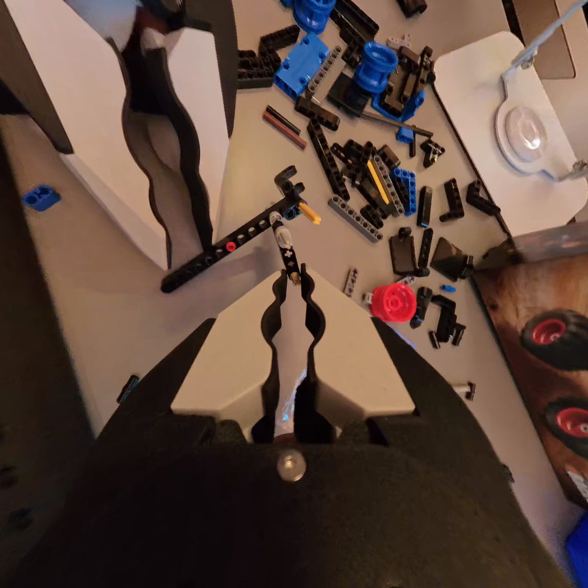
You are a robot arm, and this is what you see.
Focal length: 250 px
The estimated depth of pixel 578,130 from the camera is 12.7 inches.
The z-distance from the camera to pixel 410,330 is 8.6 inches.
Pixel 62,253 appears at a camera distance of 5.8 inches.
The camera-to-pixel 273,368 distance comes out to 2.9 inches.
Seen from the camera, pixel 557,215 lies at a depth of 11.3 inches.
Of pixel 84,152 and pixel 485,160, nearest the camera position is pixel 84,152.
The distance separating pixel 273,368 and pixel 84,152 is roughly 4.1 inches.
